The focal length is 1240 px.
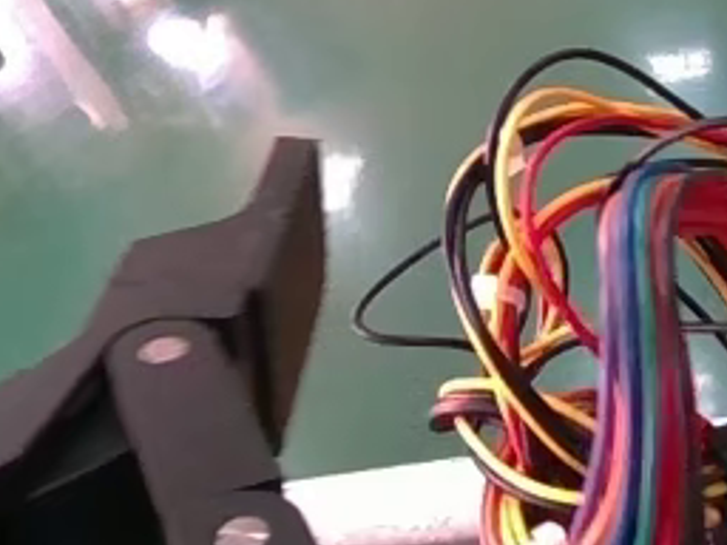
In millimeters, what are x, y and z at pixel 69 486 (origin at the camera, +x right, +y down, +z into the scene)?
(-25, 19, 116)

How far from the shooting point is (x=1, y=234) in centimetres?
310.7

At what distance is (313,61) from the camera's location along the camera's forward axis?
2993 millimetres

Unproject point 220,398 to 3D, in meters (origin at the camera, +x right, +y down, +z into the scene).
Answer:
(-0.012, 0.011, 0.116)

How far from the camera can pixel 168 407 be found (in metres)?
0.12

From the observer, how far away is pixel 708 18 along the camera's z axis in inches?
91.68

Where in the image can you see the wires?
(663,401)

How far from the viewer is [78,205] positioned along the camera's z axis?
3.04 meters

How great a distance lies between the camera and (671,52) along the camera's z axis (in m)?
2.33

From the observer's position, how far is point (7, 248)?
304.1 centimetres

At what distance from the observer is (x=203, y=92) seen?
3149 mm
